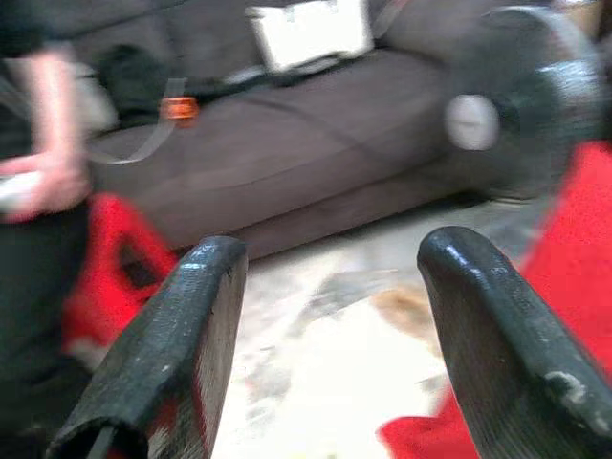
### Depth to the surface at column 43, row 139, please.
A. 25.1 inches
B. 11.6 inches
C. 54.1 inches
A

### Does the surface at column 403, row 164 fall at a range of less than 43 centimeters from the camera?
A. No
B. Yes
A

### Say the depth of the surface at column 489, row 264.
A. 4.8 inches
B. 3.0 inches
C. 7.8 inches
B

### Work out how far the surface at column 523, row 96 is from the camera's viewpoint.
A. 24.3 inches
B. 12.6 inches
A

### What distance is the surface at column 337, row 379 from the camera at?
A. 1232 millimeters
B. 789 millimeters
B

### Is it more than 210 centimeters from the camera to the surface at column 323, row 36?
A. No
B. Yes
A

